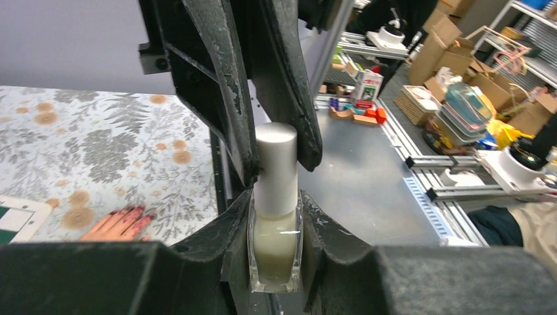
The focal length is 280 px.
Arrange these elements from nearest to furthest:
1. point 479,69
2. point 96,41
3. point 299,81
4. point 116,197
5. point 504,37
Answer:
point 299,81 → point 116,197 → point 96,41 → point 479,69 → point 504,37

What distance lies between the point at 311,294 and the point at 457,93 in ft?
9.06

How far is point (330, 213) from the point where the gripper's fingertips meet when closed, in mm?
487

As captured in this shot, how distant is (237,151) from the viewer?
90 millimetres

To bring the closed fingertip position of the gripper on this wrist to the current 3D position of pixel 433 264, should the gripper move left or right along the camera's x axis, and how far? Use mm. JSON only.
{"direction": "right", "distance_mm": 20}

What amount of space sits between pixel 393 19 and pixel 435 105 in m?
1.54

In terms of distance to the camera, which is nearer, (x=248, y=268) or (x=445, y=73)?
(x=248, y=268)

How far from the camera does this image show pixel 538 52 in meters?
3.31

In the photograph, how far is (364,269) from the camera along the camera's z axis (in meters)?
0.04

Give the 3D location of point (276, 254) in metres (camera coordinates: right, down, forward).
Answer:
(-0.001, 0.033, 0.099)

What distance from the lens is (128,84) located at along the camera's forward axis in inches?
29.30

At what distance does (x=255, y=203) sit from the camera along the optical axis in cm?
10.3

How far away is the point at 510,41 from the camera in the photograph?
3350 millimetres

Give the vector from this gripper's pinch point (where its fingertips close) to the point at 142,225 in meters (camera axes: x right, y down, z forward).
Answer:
(-0.231, 0.091, 0.326)

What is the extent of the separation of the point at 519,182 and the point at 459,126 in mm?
1647

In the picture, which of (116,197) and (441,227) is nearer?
(116,197)

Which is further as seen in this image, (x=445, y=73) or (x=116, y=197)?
(x=445, y=73)

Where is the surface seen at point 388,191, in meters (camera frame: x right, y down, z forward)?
(0.271, 0.077, 0.704)

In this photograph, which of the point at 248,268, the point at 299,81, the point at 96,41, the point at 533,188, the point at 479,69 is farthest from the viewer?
the point at 479,69

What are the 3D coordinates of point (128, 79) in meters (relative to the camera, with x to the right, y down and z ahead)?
(-0.396, -0.213, 0.733)

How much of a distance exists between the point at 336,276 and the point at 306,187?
0.60 meters

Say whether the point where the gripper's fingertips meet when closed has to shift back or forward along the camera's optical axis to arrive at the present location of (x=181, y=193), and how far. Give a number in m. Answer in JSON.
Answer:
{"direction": "forward", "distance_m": 0.410}

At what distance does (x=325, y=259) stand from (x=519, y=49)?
174.05 inches

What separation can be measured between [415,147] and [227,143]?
874 mm

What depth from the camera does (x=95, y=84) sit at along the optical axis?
72.3cm

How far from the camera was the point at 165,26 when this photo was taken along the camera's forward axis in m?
0.12

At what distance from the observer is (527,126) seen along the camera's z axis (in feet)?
8.67
